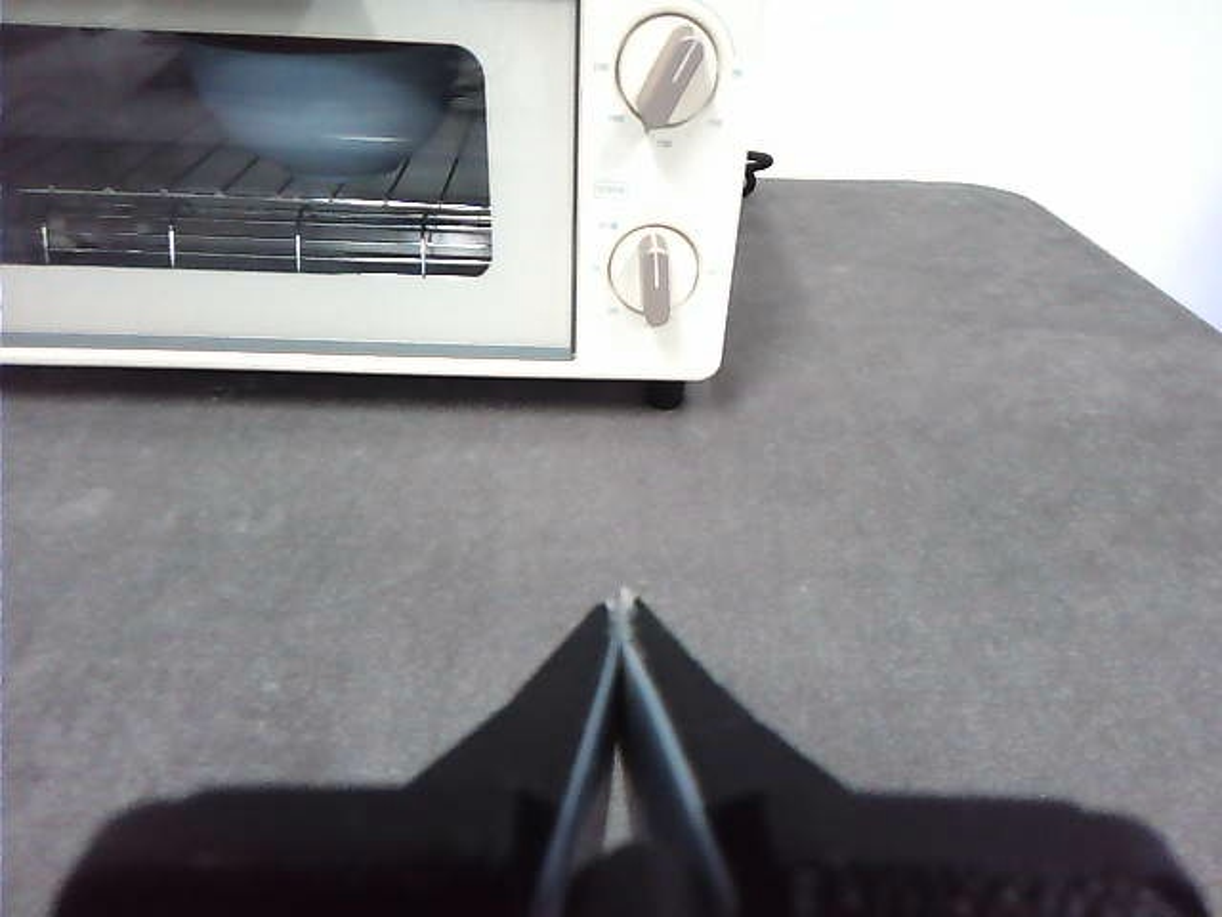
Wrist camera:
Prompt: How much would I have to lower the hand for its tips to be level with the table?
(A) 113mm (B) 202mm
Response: (A) 113mm

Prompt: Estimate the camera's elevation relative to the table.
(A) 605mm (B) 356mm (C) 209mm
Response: (C) 209mm

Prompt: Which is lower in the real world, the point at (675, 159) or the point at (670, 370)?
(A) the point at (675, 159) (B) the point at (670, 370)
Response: (B) the point at (670, 370)

